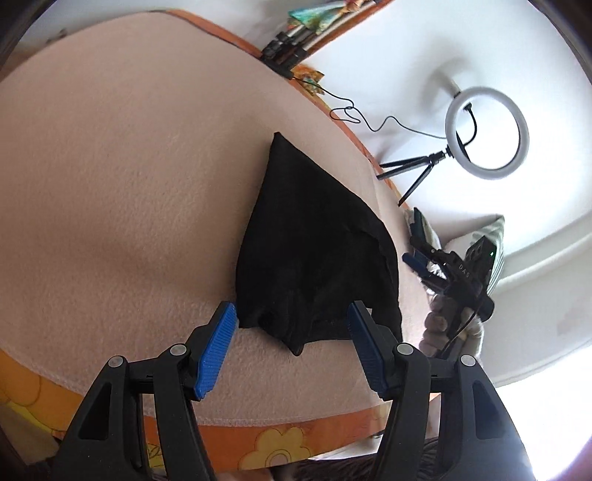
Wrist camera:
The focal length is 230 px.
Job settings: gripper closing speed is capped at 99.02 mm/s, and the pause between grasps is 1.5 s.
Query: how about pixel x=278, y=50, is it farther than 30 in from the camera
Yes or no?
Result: No
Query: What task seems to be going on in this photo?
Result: Folding a black cloth
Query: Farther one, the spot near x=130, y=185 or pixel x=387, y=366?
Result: spot near x=130, y=185
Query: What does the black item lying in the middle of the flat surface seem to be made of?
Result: It seems to be made of soft fabric.
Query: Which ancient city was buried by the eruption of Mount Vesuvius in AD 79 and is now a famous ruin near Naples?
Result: Pompeii
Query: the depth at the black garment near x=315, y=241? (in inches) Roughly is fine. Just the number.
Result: 9
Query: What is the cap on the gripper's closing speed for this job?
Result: The gripper's closing speed is capped at 99.02 mm/s.
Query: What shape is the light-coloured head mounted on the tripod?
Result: It is a ring with an open centre.
